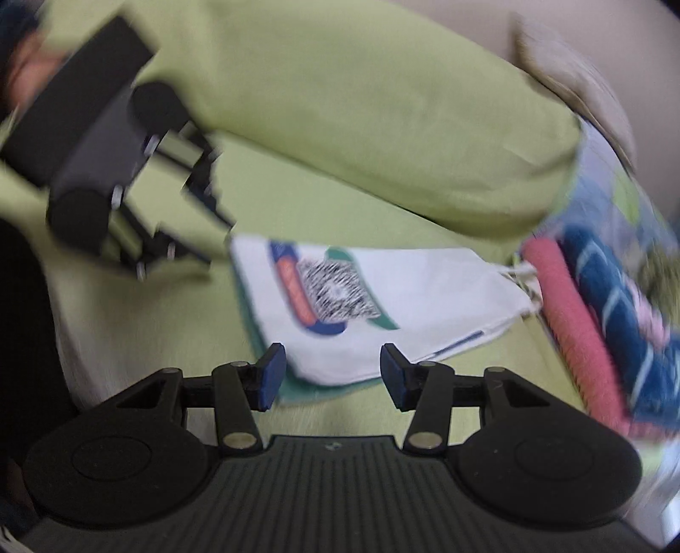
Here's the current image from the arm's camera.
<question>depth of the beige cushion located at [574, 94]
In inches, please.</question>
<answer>Looks like 20.4in.</answer>
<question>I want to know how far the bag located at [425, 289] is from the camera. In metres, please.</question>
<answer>I'd say 0.358m.</answer>
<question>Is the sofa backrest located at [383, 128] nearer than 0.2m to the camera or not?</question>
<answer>no</answer>
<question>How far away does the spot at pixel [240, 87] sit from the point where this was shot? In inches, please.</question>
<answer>20.7in, roughly.</answer>
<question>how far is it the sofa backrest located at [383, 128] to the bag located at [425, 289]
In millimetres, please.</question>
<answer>352mm or so.</answer>
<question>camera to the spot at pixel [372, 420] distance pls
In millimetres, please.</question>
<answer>I'd estimate 214mm.</answer>
